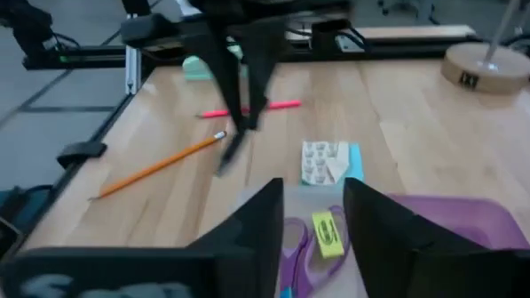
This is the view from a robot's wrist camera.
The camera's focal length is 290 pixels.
[request] quick one: does the purple-handled scissors at (306, 270) move right or left to get to the orange pencil at (115, 187)?
[reply] left
[request] For the gripper to avoid the purple-handled scissors at (306, 270), is the correct image-space direction down or up?
[reply] up
[request] Quick one: in the image, is the purple-handled scissors at (306, 270) down or up from the orange pencil at (115, 187)?
[reply] down
